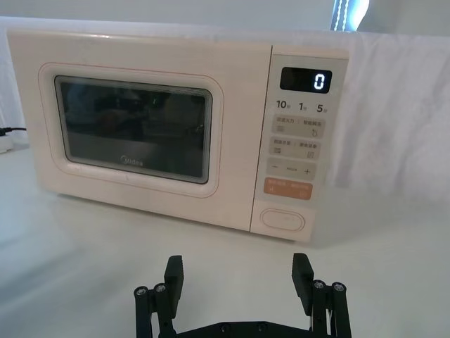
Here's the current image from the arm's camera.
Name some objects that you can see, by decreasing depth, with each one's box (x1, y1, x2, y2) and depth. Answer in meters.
1. white curtain: [0, 19, 450, 203]; 0.586 m
2. pink microwave oven: [8, 31, 348, 241]; 0.341 m

